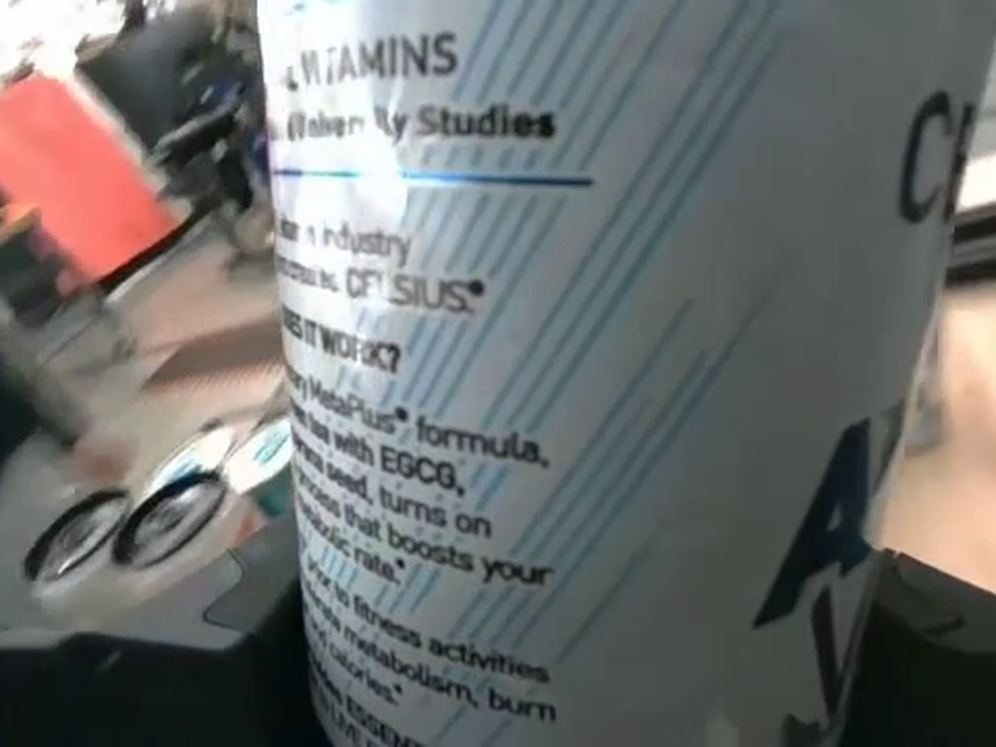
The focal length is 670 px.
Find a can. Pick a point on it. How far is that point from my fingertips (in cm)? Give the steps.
Where the fingertips would meet: at (541, 497), depth ~ 11.0 cm
Can: at (619, 189), depth ~ 4.3 cm
Ahead = object depth - fingertip depth = 4.3 - 11.0 = -6.7 cm
Right of the fingertips ~ -0.1 cm
Down from the fingertips ~ -3.1 cm
Total distance = sqrt(ahead**2 + right**2 + down**2) = sqrt((-6.7)**2 + (-0.1)**2 + (-3.1)**2) = 7.4 cm
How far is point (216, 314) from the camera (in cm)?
410.1
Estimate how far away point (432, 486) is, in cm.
5.1
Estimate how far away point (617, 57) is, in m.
0.041
